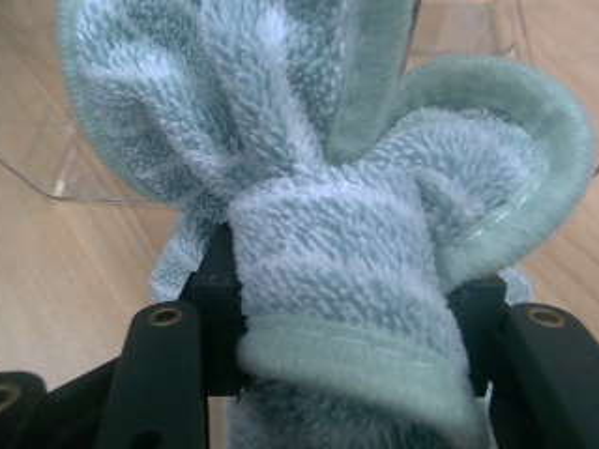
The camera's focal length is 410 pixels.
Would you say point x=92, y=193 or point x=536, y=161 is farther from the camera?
point x=92, y=193
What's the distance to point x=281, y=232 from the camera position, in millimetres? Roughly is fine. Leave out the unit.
71
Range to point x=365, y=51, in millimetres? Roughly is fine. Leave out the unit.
70
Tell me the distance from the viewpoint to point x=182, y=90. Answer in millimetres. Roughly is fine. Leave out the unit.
76
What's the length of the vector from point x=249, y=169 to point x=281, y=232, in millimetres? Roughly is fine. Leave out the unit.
15
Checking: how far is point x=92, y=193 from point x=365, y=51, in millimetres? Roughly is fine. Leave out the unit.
180
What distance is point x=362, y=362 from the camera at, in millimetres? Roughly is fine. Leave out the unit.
62
